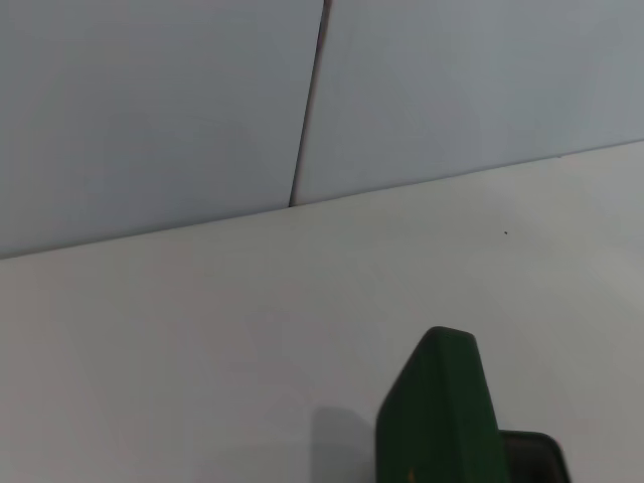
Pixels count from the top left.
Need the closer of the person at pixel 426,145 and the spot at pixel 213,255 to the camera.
Person not found
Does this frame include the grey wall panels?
Yes
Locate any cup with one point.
Not in the image
